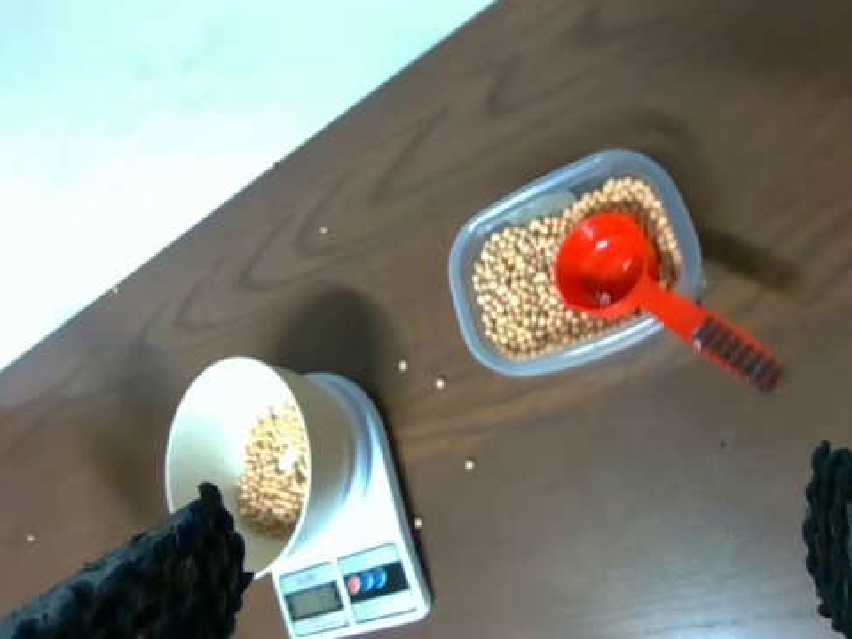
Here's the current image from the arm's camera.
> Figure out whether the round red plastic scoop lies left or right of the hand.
That's right.
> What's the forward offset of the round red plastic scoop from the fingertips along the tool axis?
The round red plastic scoop: 11 in.
